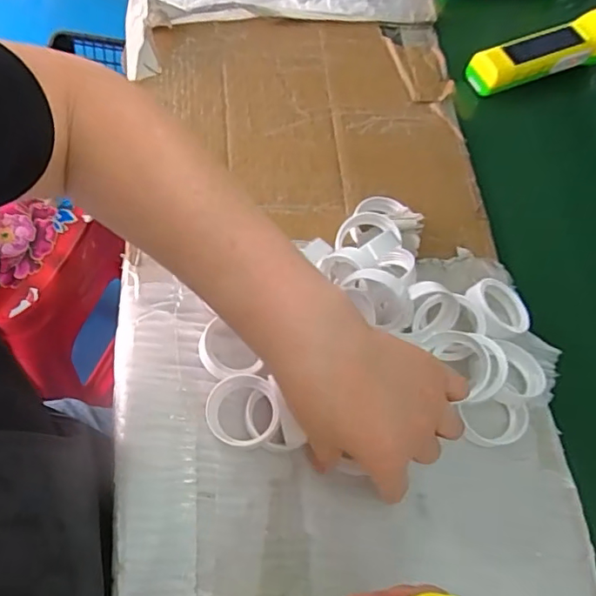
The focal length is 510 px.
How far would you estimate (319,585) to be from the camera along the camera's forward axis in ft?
1.115

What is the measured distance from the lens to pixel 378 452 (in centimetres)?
28.7

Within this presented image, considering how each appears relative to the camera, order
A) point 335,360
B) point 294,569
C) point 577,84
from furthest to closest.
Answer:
point 577,84 → point 294,569 → point 335,360

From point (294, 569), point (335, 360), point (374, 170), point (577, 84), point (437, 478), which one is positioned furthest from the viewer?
point (577, 84)

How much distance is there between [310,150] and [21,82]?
30.9cm

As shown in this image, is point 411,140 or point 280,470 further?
point 411,140

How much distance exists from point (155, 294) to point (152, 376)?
7.1 centimetres

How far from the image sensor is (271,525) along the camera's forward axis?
35.0 cm

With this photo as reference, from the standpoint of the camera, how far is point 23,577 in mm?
188

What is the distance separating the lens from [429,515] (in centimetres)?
38.0

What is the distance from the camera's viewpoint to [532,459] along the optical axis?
40.9 centimetres

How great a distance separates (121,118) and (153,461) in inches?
8.97

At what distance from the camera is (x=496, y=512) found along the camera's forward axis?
38.8 cm

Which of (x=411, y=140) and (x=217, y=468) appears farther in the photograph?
(x=411, y=140)

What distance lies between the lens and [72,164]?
0.897 feet

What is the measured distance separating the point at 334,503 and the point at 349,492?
1.4 centimetres

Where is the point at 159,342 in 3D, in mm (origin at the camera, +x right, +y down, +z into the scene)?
(-111, 36, 385)

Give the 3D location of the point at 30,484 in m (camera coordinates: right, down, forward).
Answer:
(-0.123, 0.086, 0.208)

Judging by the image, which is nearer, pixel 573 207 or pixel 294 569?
pixel 294 569

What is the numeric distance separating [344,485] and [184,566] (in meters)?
0.129

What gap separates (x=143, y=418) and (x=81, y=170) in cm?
18.2

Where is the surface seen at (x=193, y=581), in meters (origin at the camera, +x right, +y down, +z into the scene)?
(-0.071, 0.191, 0.316)

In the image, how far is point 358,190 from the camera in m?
0.503
